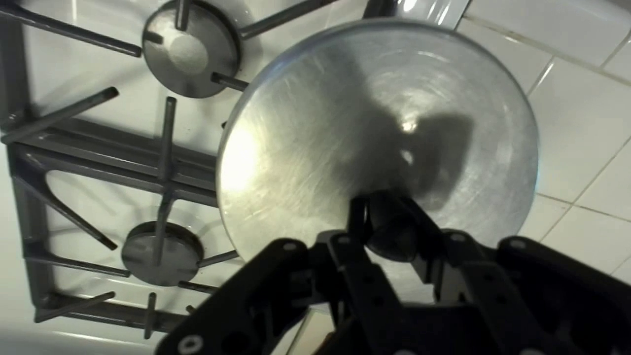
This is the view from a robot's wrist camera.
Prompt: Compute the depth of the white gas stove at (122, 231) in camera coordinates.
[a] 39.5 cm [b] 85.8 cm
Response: [a] 39.5 cm

